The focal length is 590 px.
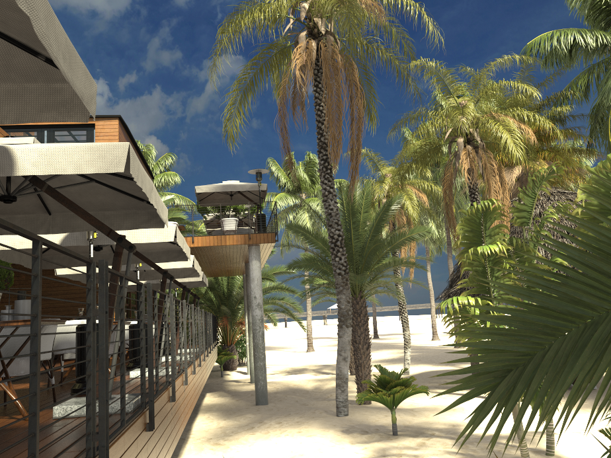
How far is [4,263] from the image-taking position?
11967 mm

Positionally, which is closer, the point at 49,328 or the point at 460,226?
the point at 49,328

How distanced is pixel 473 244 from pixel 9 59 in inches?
285

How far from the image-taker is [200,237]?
17.9 metres

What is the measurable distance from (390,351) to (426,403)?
23.7 m

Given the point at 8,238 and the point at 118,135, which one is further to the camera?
the point at 118,135

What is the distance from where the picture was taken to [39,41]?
2636 mm

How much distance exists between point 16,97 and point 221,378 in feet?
85.6

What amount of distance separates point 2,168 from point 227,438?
1009cm

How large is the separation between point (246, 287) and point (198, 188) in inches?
226

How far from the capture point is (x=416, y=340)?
52.9m

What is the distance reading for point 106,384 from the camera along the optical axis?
3063 millimetres

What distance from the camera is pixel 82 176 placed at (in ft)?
18.2

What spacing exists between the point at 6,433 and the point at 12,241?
357 cm

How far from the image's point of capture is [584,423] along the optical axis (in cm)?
1235

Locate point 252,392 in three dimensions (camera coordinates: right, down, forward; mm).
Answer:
(-1768, 5497, 19995)

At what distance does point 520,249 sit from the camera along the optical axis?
30.7ft

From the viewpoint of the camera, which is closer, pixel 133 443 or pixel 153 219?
pixel 133 443

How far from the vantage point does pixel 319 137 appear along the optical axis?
50.5 ft

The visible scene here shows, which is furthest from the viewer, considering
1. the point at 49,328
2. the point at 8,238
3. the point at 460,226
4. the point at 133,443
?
the point at 460,226

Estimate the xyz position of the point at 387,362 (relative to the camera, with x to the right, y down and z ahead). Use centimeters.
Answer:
(436, 706, 3126)

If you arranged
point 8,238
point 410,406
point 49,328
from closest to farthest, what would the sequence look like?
point 49,328 < point 8,238 < point 410,406

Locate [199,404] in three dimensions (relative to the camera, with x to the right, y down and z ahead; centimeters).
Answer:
(-327, 541, 1831)
